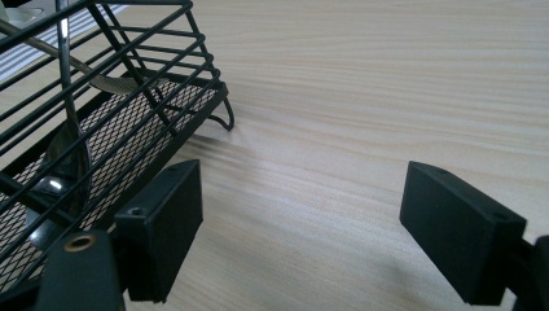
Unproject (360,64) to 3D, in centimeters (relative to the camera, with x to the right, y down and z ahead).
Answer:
(6.2, -6.6, 20.2)

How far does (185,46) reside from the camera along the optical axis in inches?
10.57

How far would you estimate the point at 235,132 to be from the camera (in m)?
0.186

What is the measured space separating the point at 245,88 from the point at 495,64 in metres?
0.165

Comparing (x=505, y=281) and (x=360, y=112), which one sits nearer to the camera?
(x=505, y=281)

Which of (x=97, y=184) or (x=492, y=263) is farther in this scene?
(x=97, y=184)

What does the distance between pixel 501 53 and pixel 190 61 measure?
23.3 cm

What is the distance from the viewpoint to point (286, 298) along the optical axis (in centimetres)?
11.7

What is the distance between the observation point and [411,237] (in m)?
0.124

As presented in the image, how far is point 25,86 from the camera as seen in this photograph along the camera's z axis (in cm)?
28.1

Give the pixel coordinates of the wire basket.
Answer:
[97, 130]

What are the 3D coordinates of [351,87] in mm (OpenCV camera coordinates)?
(52, -45, 187)

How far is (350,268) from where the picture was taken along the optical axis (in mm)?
120

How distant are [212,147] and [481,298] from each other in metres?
0.150

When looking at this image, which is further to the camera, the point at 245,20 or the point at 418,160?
the point at 245,20

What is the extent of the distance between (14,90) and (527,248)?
1.286 feet

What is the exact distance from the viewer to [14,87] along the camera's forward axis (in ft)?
0.930

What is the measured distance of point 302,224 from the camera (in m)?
0.137
